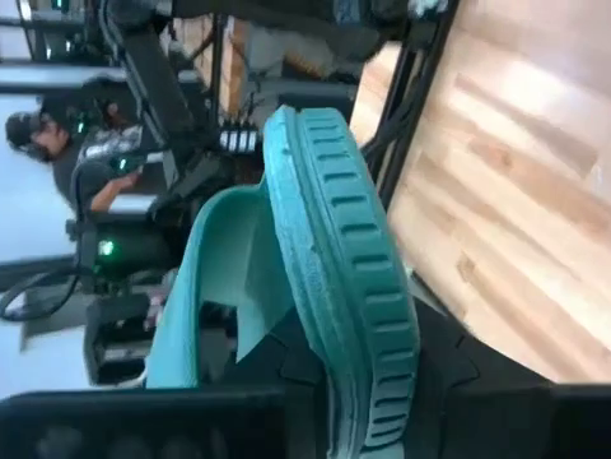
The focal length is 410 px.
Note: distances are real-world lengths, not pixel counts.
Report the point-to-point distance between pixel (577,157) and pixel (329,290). 492 mm
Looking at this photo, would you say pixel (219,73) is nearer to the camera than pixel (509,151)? No
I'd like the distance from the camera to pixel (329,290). 72 mm
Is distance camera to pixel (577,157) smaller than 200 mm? No
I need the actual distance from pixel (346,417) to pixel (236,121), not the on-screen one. 1823 mm
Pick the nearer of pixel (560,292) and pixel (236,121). Pixel (560,292)
